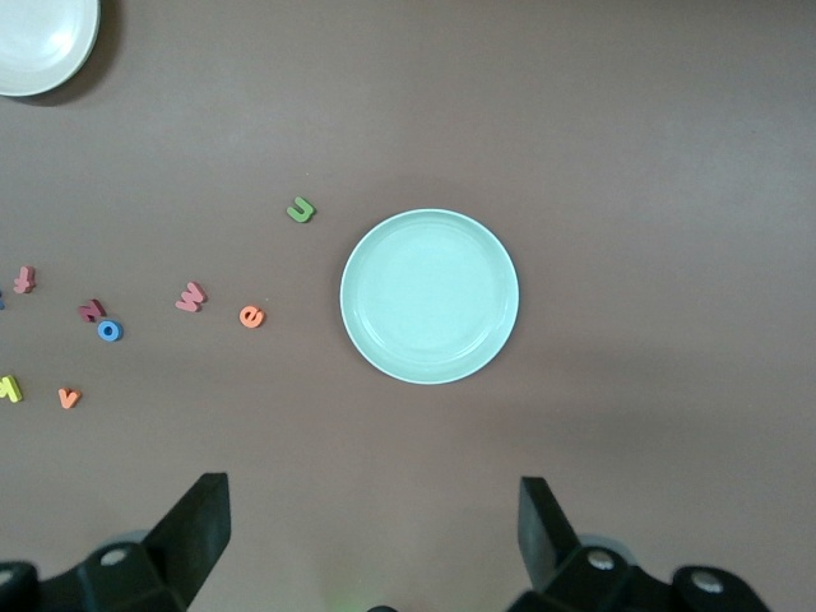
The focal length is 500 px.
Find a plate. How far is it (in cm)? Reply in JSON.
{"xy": [429, 287], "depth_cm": 56.5}
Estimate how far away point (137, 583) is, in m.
0.099
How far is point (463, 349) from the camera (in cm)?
57.4
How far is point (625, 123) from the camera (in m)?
0.530
